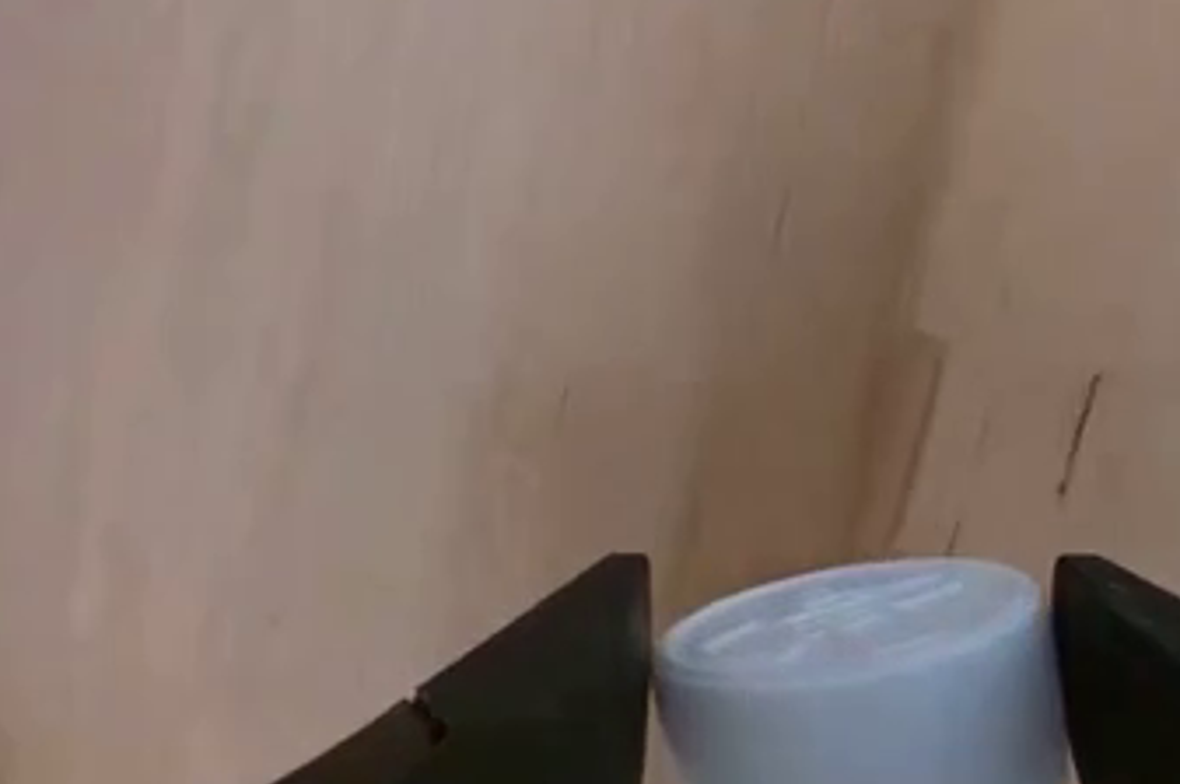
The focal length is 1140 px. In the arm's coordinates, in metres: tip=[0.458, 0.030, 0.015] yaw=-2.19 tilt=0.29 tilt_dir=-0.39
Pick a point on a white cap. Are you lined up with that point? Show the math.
White cap: pixel (856, 680)
Where the gripper would land: (868, 597)
Error right in the picture ≈ -0.002 m
Error up in the picture ≈ -0.003 m
Picture right, in the arm's axes = (cos(yaw), sin(yaw)) = (cos(-2.19), sin(-2.19)) = (-0.580, -0.814)
Picture up, in the arm's axes = (-sin(yaw), cos(yaw)) = (0.814, -0.580)
Move = error right × picture right + error up × picture up = -0.002 × (-0.580, -0.814) + (-0.003) × (0.814, -0.580) = (-0.001, 0.003) m
New position = tip + move = (0.458, 0.030) + (-0.001, 0.003) = (0.457, 0.033) m
Distance to move = √((-0.001)² + 0.003²) = 0.003 m
Lined up (within 0.02 m)? 0.003 < 0.02, so yes
